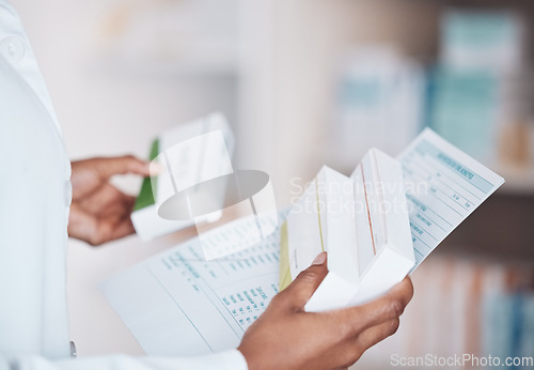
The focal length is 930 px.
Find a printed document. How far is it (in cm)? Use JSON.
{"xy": [252, 274], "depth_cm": 68.1}
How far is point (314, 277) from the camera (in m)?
0.588
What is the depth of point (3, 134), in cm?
59.8
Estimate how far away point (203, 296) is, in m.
0.672
